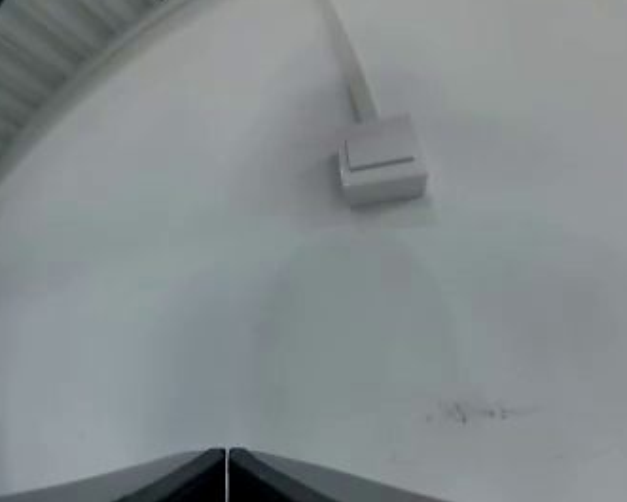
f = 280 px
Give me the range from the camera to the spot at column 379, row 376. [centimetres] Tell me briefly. The camera is separated from the spot at column 379, row 376 by 26.4 cm.
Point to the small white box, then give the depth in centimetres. column 381, row 161, 30.3 cm
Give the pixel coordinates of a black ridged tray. I can't tell, because I don't see any black ridged tray.
